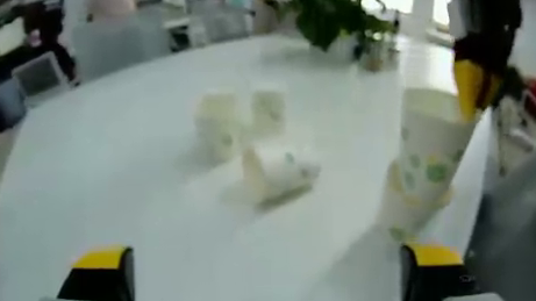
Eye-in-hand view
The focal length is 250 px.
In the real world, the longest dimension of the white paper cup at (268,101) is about 8.2 cm.
